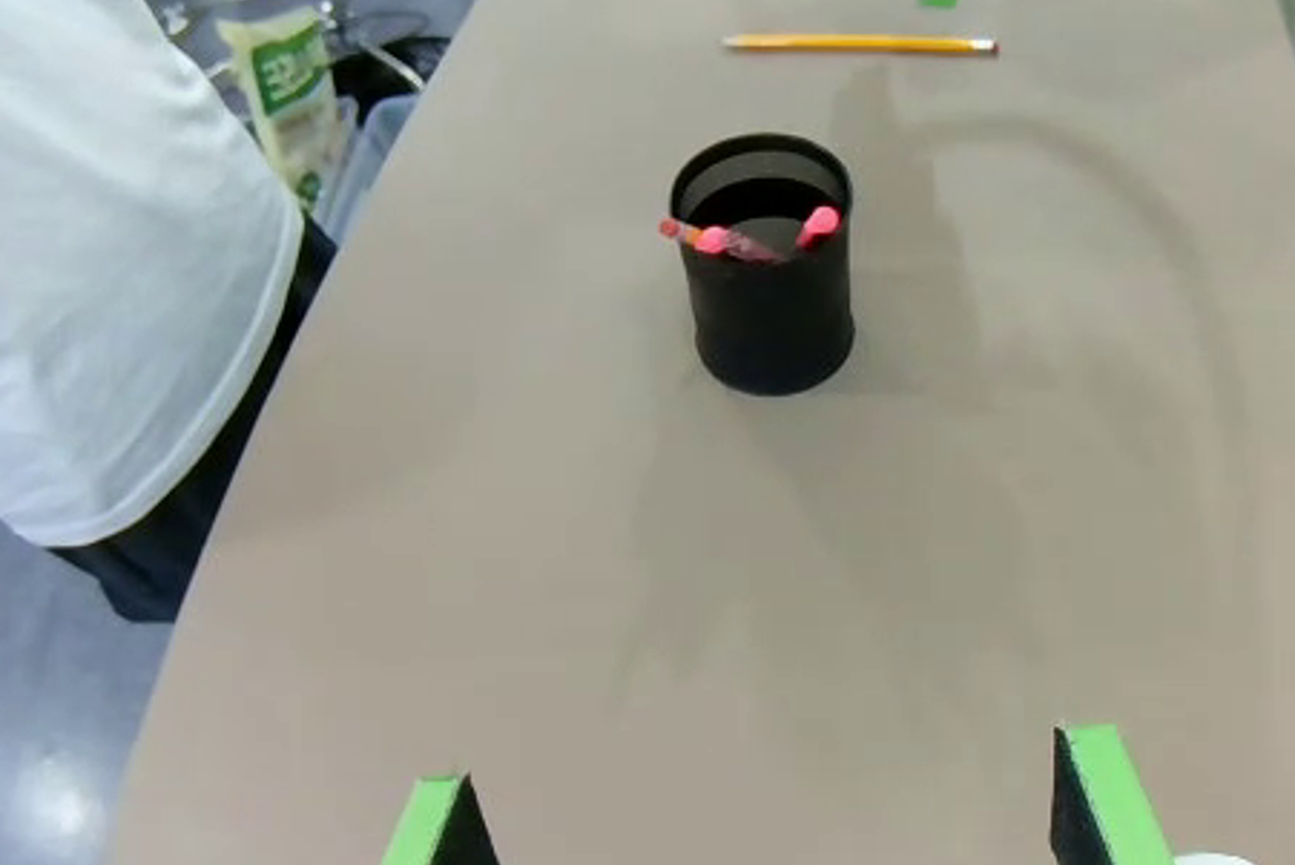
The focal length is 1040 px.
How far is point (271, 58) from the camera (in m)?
1.639
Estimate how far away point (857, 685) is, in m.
0.445
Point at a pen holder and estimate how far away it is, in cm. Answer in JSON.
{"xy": [779, 329], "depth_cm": 47.3}
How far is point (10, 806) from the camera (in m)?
1.387
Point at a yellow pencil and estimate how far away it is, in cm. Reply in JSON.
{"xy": [733, 41], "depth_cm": 65.8}
